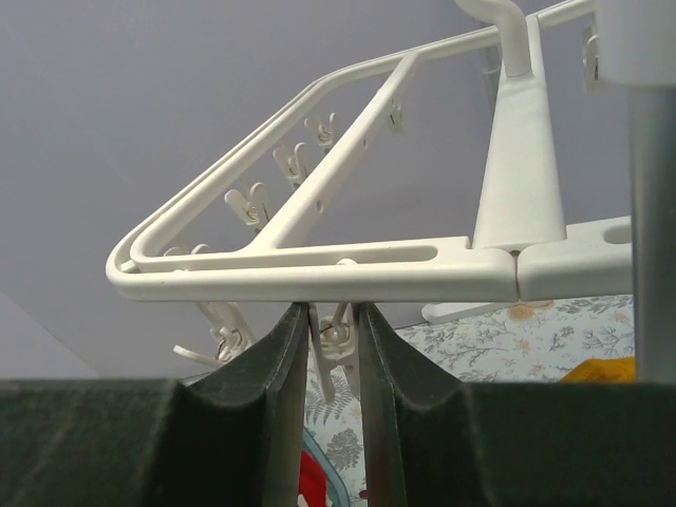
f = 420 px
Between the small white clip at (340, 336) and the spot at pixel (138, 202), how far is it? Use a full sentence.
A string stretched from the spot at pixel (138, 202) to the small white clip at (340, 336) would measure 24.4 inches.
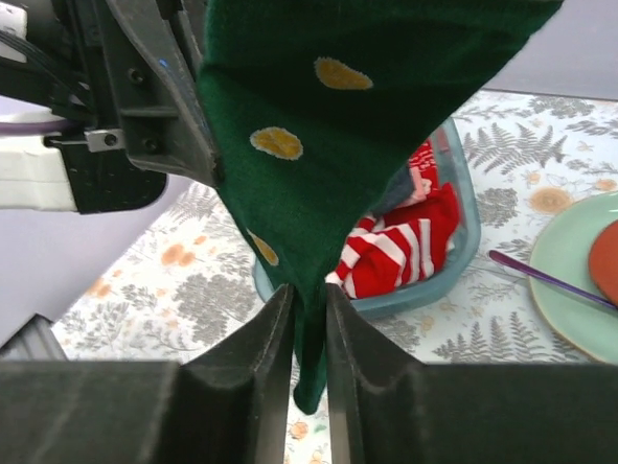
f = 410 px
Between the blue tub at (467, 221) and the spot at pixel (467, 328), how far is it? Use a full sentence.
A string stretched from the spot at pixel (467, 328) to the blue tub at (467, 221) would measure 4.3 inches.
